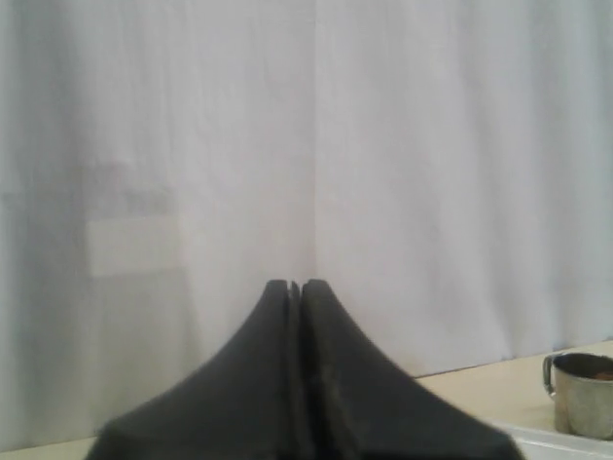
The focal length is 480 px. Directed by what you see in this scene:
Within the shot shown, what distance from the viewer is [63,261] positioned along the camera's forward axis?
0.628 meters

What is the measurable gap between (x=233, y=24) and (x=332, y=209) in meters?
0.294

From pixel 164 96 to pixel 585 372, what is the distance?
2.111 ft

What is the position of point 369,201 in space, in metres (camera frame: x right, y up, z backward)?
(0.095, 0.044, -0.725)

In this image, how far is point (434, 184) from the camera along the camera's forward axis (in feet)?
2.458

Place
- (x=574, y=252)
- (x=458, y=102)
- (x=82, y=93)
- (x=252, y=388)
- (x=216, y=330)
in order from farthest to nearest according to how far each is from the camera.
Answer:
(x=574, y=252)
(x=458, y=102)
(x=216, y=330)
(x=82, y=93)
(x=252, y=388)

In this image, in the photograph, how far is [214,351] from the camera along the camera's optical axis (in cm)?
68.6

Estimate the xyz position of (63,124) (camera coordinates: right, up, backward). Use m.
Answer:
(-0.311, 0.136, -0.613)

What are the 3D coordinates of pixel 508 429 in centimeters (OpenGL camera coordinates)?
(24.4, -24.0, -60.0)

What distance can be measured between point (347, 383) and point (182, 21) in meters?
0.661

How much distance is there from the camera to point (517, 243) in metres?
0.794

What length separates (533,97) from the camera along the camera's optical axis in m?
0.779

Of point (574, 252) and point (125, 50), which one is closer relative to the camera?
point (125, 50)

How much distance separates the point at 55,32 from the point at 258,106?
26.9cm

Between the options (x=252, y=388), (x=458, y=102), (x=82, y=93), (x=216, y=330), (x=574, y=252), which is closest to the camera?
(x=252, y=388)

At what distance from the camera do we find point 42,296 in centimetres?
62.6

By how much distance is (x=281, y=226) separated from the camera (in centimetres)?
69.5

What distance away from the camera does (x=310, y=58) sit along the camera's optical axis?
2.240ft

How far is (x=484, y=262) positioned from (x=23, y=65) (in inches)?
28.10

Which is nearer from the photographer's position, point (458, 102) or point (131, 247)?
point (131, 247)

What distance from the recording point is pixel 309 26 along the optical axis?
0.677 m

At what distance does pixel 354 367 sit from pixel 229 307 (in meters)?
0.626

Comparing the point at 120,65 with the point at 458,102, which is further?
the point at 458,102
